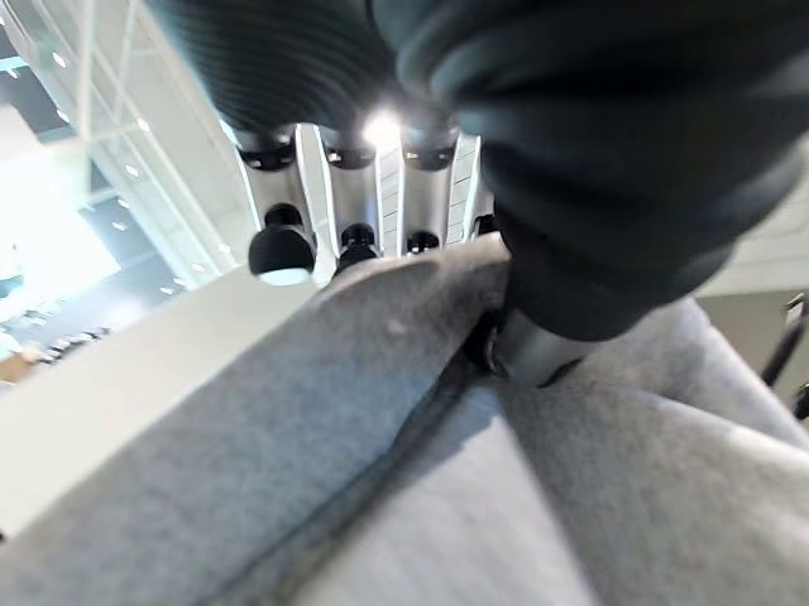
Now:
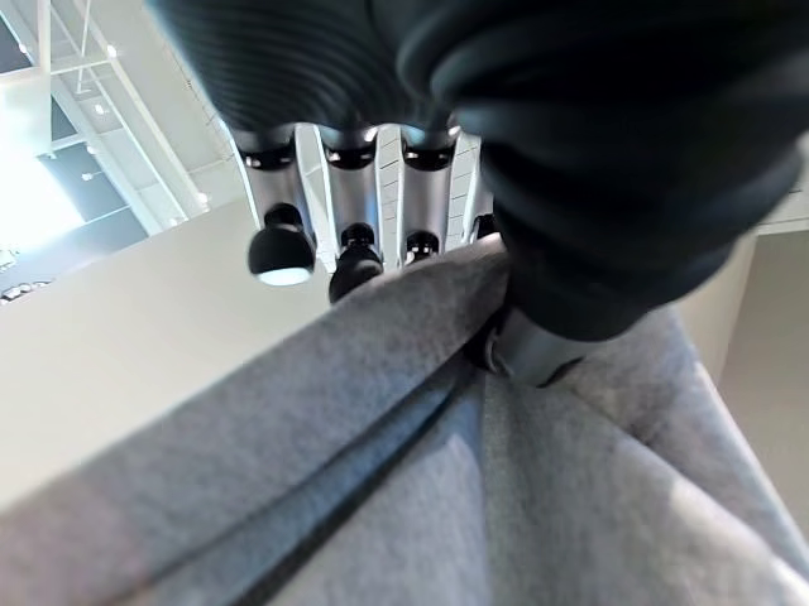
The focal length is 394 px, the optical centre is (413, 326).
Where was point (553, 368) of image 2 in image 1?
on the gripper
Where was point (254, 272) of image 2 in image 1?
on the gripper
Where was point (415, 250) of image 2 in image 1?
on the gripper
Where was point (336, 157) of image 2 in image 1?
on the gripper
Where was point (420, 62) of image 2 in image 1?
on the gripper
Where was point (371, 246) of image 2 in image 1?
on the gripper
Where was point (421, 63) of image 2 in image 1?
on the gripper
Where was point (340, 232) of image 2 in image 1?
on the gripper
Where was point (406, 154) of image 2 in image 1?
on the gripper
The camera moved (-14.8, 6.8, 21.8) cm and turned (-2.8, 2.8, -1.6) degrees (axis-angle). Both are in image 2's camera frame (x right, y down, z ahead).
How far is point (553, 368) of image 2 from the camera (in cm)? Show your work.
Same point in image 1: it moves with the camera, so can't triangulate
Depth by eye ≈ 8.5 cm
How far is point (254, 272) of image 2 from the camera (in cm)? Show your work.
Same point in image 1: it moves with the camera, so can't triangulate
Depth by eye ≈ 13.4 cm
